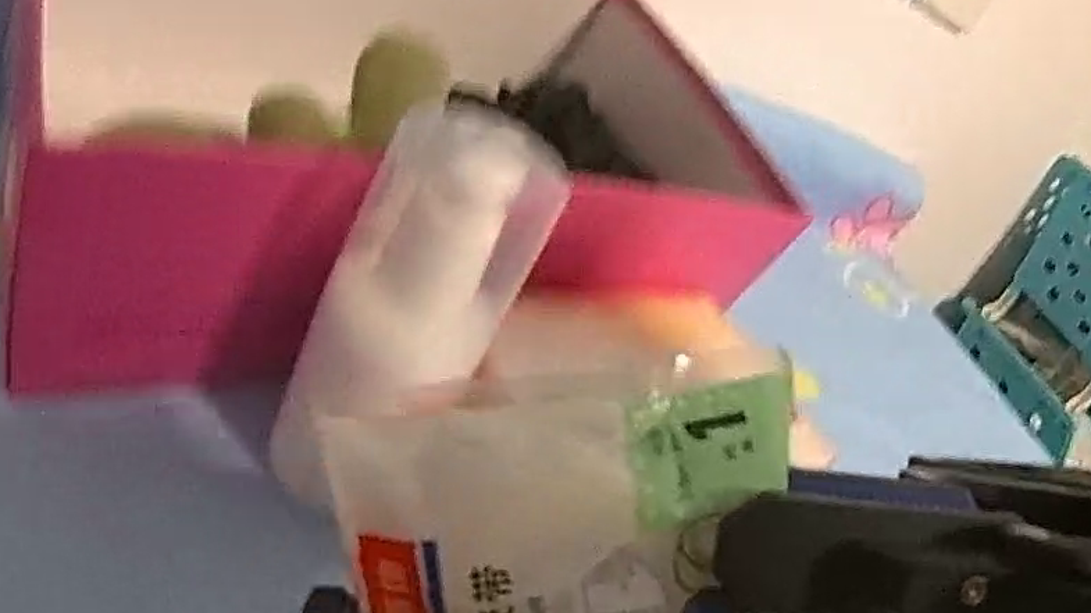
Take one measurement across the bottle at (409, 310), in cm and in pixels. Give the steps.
Physical size ≈ 4.3 cm
Edges: (332, 272), (487, 350)
Apparent size = sqrt((487 - 332)^2 + (350 - 272)^2) = 174 px
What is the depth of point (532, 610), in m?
0.11
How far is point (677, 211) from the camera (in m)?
0.28
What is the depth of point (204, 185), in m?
0.19
